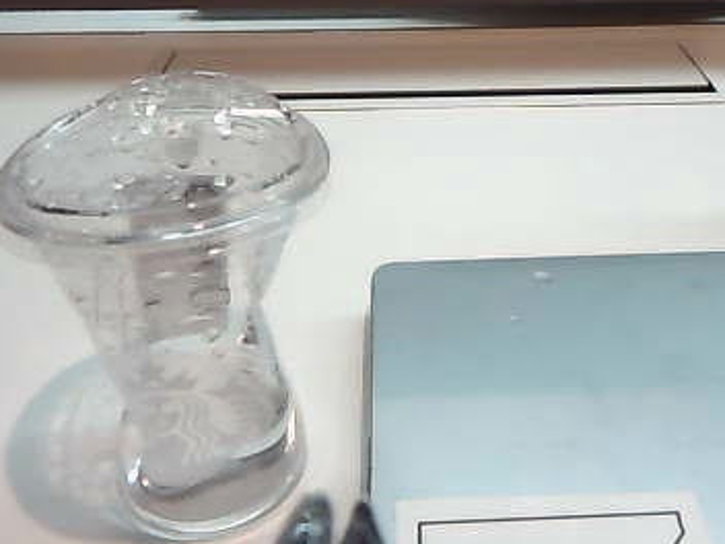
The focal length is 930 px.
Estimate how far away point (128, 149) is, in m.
0.271
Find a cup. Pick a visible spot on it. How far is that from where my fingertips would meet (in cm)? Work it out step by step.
Where the fingertips would meet: pixel (337, 534), depth: about 9.5 cm
Cup: pixel (157, 196), depth: about 24.9 cm
Forward = object depth - fingertip depth = 24.9 - 9.5 = 15.4 cm
Right of the fingertips: about -6.3 cm
Down from the fingertips: about -2.8 cm
Total distance = sqrt(forward^2 + right^2 + down^2) = sqrt(15.4^2 + (-6.3)^2 + (-2.8)^2) = 16.9 cm
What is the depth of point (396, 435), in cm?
30.8
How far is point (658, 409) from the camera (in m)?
0.319
